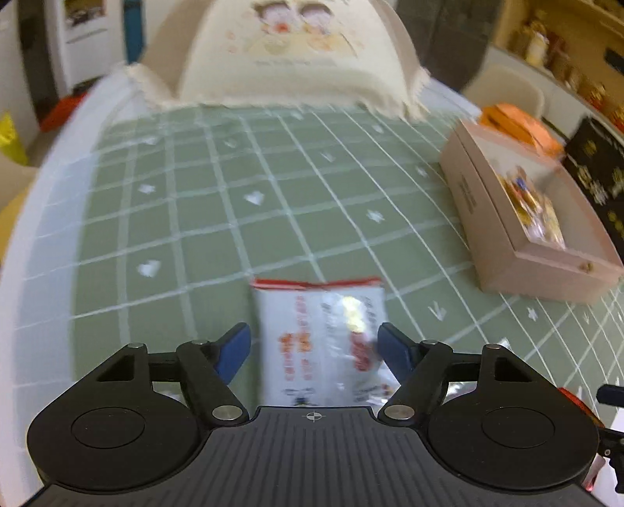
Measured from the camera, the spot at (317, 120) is 35.5 cm away.
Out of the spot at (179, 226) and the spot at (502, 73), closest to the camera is the spot at (179, 226).
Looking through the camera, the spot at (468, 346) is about 18.6 cm away.
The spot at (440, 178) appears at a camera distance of 31.4 cm.
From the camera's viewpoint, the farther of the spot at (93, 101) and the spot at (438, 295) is the spot at (93, 101).
